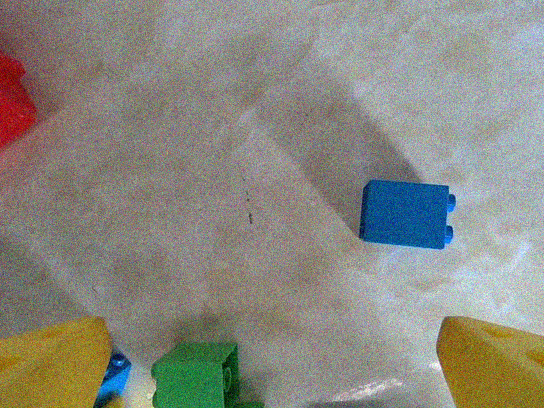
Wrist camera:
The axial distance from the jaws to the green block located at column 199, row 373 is 2 in.
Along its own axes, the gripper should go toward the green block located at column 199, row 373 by 2 in to the left and 3 in down.
